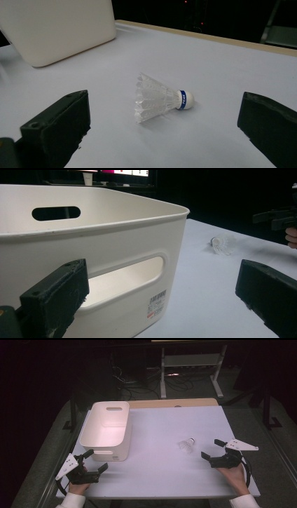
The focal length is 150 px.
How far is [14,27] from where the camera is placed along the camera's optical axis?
28.3cm

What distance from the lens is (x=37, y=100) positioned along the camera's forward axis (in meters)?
0.256

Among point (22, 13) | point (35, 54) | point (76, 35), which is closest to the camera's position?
point (22, 13)

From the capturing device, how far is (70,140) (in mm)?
72

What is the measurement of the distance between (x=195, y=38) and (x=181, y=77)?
18.9 cm

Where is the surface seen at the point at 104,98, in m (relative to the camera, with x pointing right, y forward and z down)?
(-0.069, 0.241, 0.024)

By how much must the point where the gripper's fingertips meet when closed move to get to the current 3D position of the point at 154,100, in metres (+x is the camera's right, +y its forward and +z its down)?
(-0.001, 0.076, 0.014)

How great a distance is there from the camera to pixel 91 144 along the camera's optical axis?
0.179 metres

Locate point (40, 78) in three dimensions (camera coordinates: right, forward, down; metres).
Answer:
(-0.223, 0.313, -0.011)

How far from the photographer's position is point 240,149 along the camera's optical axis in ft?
0.505

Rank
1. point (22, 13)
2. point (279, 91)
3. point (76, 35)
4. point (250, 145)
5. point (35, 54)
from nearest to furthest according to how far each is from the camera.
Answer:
point (250, 145) → point (279, 91) → point (22, 13) → point (35, 54) → point (76, 35)

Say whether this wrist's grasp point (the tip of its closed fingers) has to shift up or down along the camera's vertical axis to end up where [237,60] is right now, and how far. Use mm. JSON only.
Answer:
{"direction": "up", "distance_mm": 51}

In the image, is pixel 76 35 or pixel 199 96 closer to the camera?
pixel 199 96

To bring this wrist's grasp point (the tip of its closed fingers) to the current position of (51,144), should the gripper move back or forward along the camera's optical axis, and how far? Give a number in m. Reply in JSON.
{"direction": "back", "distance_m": 0.052}

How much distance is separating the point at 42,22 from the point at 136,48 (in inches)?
8.02

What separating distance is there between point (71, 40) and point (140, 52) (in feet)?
0.544

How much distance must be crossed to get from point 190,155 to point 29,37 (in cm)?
35.9

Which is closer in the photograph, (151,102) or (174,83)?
(151,102)

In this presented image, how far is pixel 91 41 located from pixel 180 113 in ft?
1.034

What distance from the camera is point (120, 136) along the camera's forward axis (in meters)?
0.182

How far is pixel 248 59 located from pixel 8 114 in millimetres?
423

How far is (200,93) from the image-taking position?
0.226m

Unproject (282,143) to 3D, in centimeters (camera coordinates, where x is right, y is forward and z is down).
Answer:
(5.4, 6.1, 2.4)

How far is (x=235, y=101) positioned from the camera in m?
0.207

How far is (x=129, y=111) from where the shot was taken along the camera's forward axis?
0.704 feet

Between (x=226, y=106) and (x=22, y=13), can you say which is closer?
(x=226, y=106)

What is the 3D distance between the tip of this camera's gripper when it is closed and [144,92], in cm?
7.3
